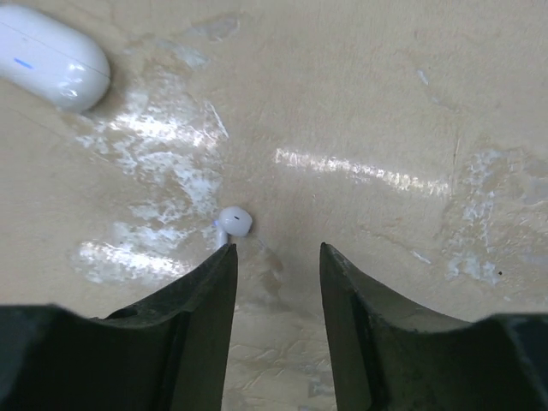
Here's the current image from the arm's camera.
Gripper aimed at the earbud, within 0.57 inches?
no

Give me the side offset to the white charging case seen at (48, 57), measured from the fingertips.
left: 4.5 inches

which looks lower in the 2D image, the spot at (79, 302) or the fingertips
the spot at (79, 302)

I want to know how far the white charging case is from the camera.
about 6.5 inches

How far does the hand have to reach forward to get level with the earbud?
about 1.3 inches

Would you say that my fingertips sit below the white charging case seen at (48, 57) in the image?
yes

